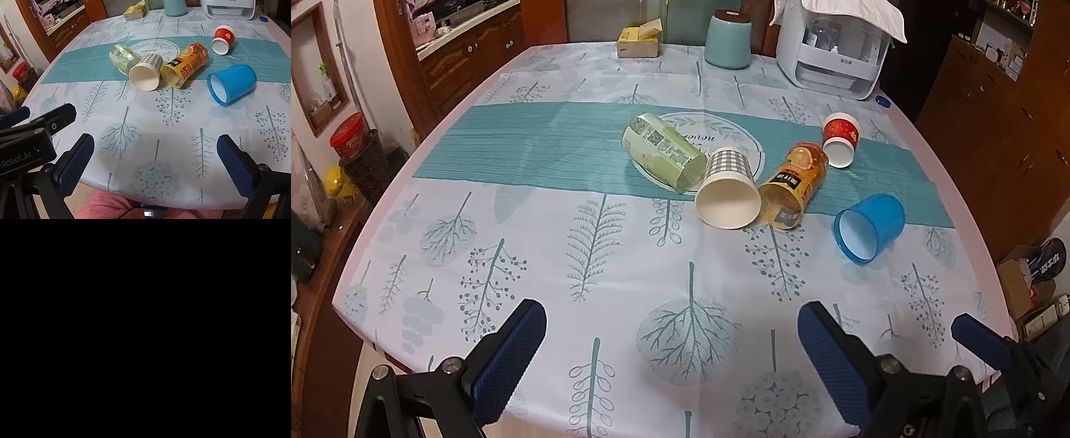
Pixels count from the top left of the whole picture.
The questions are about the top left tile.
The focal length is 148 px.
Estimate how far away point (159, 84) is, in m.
0.387
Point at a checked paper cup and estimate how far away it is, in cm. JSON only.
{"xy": [146, 71], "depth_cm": 34.3}
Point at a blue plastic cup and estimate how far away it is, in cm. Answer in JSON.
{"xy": [232, 83], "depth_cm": 27.1}
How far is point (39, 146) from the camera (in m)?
0.072
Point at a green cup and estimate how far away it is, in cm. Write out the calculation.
Location: (123, 58)
Edges: (116, 66), (130, 49)
Span in the image = sqrt((130 - 116)**2 + (66 - 49)**2) = 22 px
Physical span ~ 6.5 cm
Distance from the camera = focal length * physical span / span in the image = 148 * 6.5 / 22 = 43.7 cm
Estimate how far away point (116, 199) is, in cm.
33.9
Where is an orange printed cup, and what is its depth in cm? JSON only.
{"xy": [185, 65], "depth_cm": 33.5}
